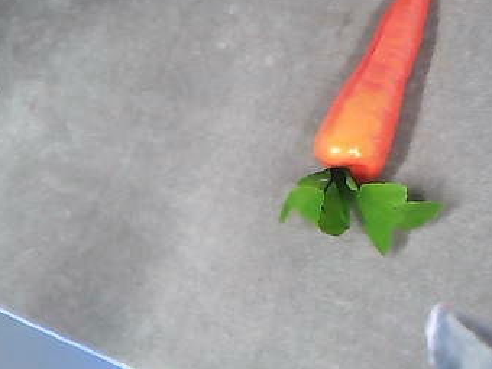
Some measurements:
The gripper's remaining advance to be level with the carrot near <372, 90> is 9.9 in.
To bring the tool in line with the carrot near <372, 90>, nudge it right.
